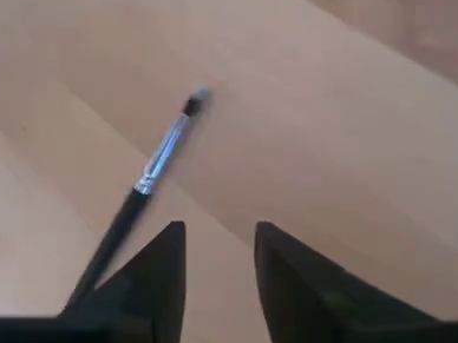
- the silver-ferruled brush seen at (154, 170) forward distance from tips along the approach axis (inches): 2.9
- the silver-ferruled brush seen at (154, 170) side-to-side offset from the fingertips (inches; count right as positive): -1.0
